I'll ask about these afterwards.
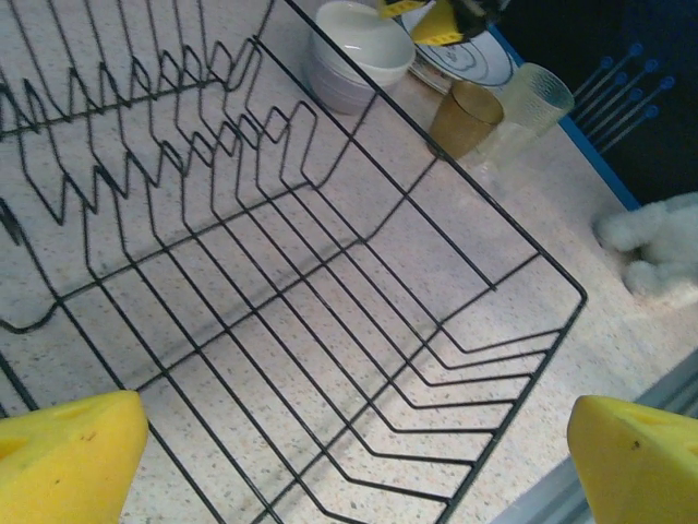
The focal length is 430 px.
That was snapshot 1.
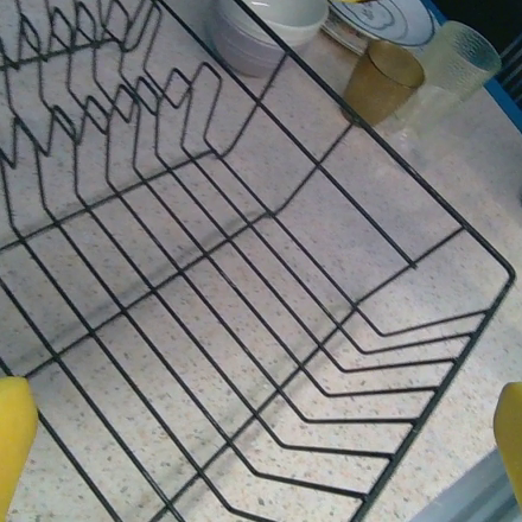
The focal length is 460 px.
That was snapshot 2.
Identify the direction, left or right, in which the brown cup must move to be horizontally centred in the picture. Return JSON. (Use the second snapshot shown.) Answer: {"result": "left"}
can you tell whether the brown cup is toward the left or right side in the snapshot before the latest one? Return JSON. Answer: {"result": "right"}
